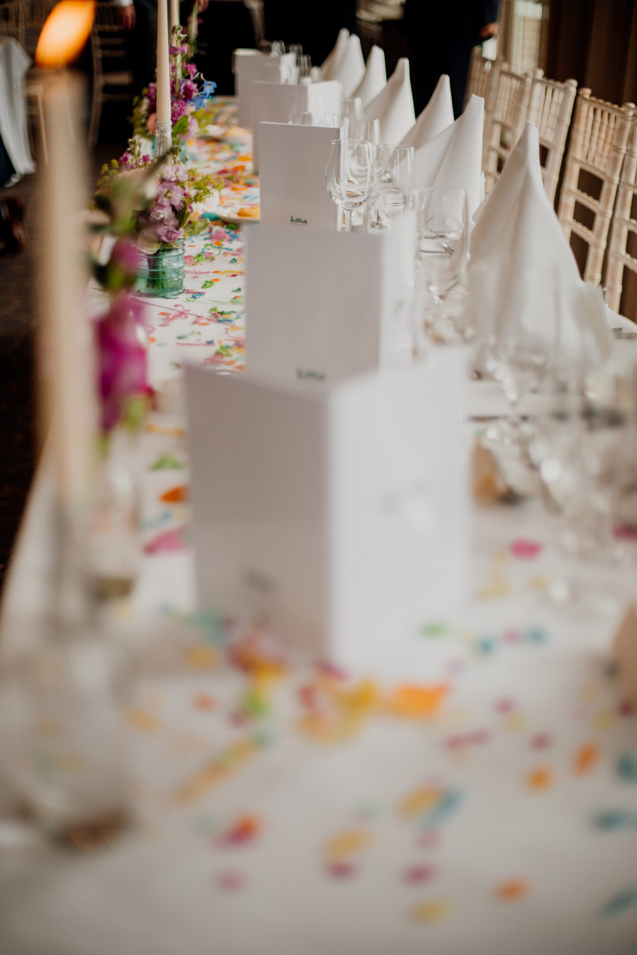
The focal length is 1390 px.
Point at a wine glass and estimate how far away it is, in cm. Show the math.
Location: (518, 328)
Edges: (516, 442), (518, 257)
Apparent size = √((518 − 516)² + (442 − 257)²) = 185 px
Real size ≈ 17.3 cm
Distance from the camera = focal length × real size / apparent size = 1390 × 17.3 / 185 = 130.0 cm
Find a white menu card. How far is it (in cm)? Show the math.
Location: (332, 506)
Edges: (203, 369), (424, 623)
Apparent size = √((424 − 203)² + (623 − 369)²) = 337 px
Real size ≈ 26.0 cm
Distance from the camera = focal length × real size / apparent size = 1390 × 26.0 / 337 = 107.2 cm
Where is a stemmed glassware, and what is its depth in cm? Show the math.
Location: (441, 253)
Edges: (439, 337), (441, 190)
Apparent size = √((441 − 439)² + (337 − 190)²) = 147 px
Real size ≈ 16.8 cm
Distance from the camera = focal length × real size / apparent size = 1390 × 16.8 / 147 = 158.9 cm
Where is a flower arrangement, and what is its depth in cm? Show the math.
Location: (158, 200)
Edges: (102, 175), (206, 222)
Apparent size = √((206 − 102)² + (222 − 175)²) = 114 px
Real size ≈ 14.0 cm
Distance from the camera = focal length × real size / apparent size = 1390 × 14.0 / 114 = 170.7 cm
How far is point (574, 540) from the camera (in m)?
1.176
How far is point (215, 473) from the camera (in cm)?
109.4
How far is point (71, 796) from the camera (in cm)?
97.5
